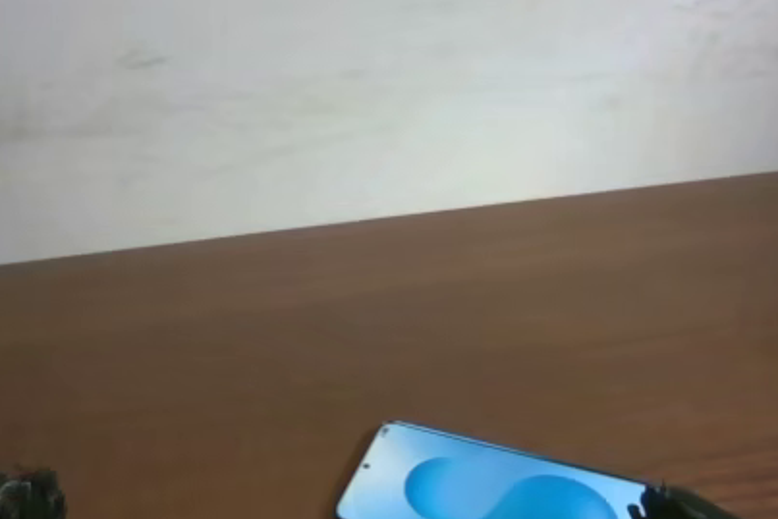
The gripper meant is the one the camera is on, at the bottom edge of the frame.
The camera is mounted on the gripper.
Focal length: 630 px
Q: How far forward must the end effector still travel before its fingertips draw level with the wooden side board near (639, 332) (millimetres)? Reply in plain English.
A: The remaining forward travel before the fingers are even with the wooden side board near (639, 332) is 315 mm.
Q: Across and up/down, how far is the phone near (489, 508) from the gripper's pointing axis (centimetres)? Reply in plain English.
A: To line the gripper up with the phone near (489, 508) in its own frame, it should move 6.3 cm right and 15.4 cm down.
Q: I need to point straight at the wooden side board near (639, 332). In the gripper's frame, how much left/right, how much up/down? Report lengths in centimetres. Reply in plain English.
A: The sideways and vertical offset from the gripper's axis to the wooden side board near (639, 332) is 19.8 cm right and 14.7 cm down.
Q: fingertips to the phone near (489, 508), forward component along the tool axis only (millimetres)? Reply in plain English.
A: The approach depth from the fingertips to the phone near (489, 508) is about 156 mm.
